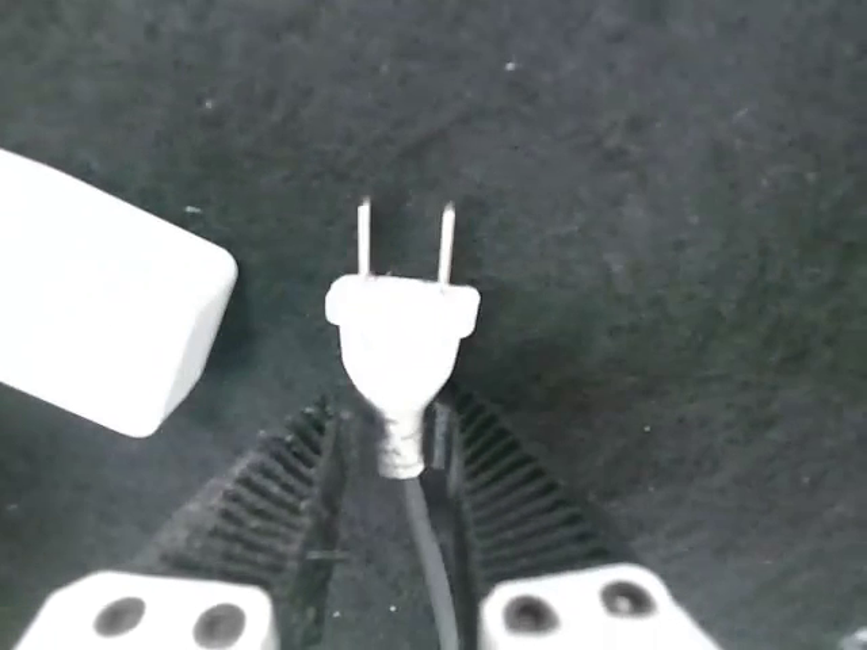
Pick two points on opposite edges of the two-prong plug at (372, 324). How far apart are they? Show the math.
Physical span ≈ 2.3 cm
Edge pixels: (325, 308), (457, 355)
Span in pixels = sqrt((457 - 325)^2 + (355 - 308)^2) = 140 px
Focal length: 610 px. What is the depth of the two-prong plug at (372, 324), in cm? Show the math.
Distance = focal length * physical span / span in pixels = 610 * 2.3 / 140 = 10.0 cm
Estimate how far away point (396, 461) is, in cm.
11.5
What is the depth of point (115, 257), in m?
0.09
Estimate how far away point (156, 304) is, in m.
0.09
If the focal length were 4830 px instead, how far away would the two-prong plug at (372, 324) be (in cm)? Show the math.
Distance = focal length * physical span / span in pixels = 4830 * 2.3 / 140 = 79.3 cm
